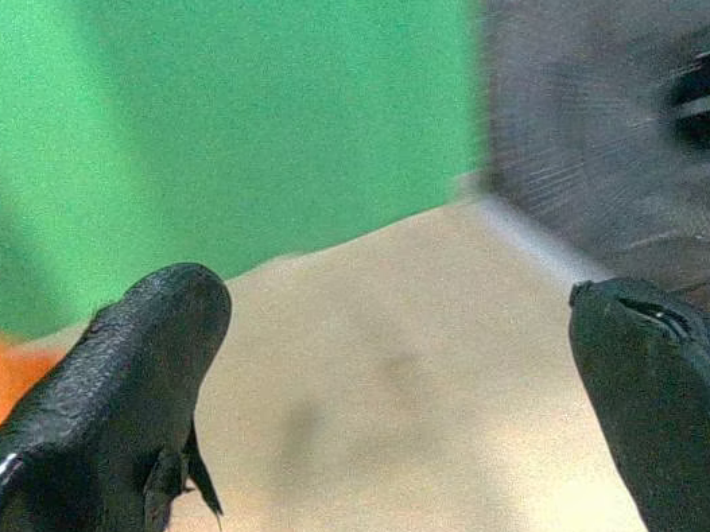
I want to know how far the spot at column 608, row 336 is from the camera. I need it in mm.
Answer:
Approx. 87 mm
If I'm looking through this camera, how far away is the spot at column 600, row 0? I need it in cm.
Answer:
Approx. 46.9 cm
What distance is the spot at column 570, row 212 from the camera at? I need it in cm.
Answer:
Approx. 57.6 cm
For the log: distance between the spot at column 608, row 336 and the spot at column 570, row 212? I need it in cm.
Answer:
Approx. 52.8 cm
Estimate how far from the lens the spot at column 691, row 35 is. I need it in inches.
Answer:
Approx. 19.3 in
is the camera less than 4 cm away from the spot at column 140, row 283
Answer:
No
